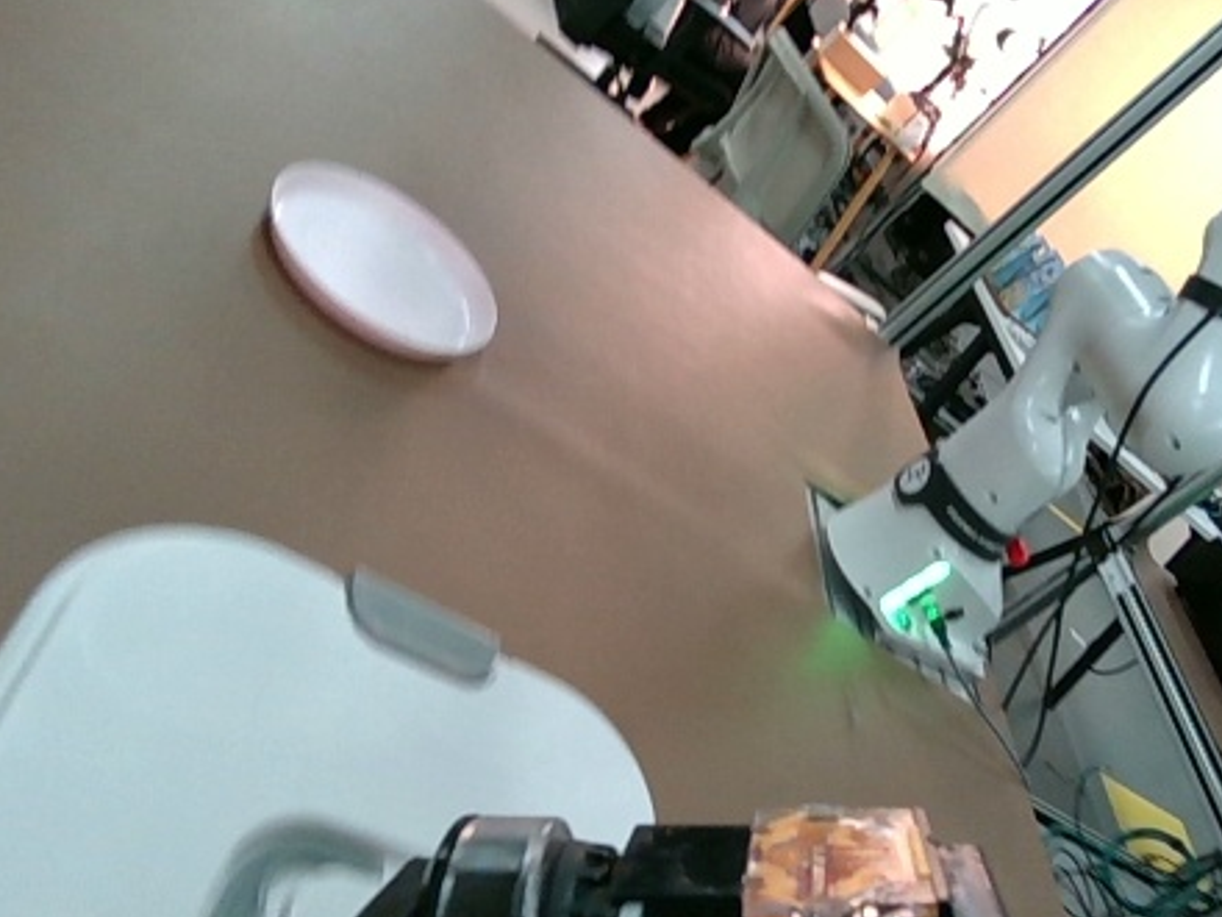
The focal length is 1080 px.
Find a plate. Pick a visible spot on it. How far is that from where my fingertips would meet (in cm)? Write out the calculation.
Where the fingertips would meet: at (693, 891), depth ≈ 16.4 cm
Plate: at (392, 276), depth ≈ 83.1 cm
Forward = object depth - fingertip depth = 83.1 - 16.4 = 66.7 cm
Right of the fingertips ≈ -27.5 cm
Down from the fingertips ≈ -22.3 cm
Total distance = sqrt(forward^2 + right^2 + down^2) = sqrt(66.7^2 + (-27.5)^2 + (-22.3)^2) = 75.5 cm
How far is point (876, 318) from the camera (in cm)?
180.7
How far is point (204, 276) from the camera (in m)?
0.692
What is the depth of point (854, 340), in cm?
162.8
